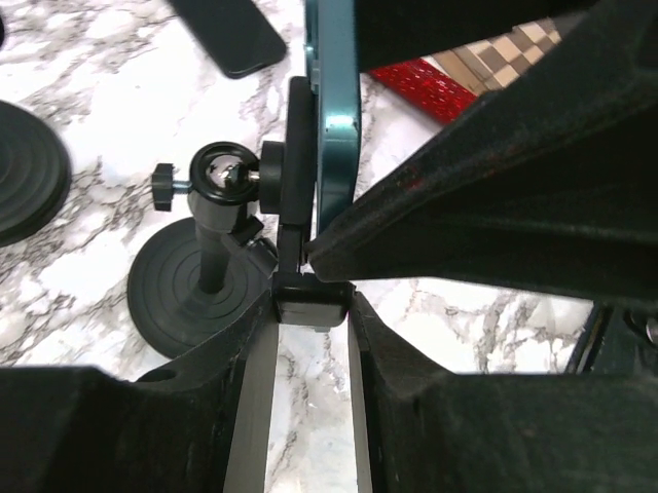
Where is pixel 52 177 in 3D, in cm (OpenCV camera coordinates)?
(-19.7, -5.3, 28.2)

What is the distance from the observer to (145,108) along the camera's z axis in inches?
13.05

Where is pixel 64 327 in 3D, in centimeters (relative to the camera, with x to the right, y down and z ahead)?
(-17.9, 5.1, 26.7)

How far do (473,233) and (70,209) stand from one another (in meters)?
0.303

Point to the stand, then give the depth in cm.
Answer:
[196, 289], 28.5 cm

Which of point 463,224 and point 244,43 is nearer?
point 463,224

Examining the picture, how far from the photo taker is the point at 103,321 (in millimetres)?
275

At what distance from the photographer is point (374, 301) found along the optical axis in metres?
0.340

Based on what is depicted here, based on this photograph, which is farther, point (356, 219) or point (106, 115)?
point (106, 115)

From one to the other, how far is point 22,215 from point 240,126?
17.6cm

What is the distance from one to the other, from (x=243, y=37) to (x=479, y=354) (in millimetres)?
364

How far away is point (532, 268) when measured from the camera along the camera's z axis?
0.089m

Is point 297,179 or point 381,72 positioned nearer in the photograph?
point 297,179

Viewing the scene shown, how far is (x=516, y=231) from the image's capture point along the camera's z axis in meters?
0.083

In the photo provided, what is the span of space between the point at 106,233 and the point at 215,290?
93 millimetres

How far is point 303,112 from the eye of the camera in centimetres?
14.0

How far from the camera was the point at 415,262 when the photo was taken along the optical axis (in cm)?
9.4

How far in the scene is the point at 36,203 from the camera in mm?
273
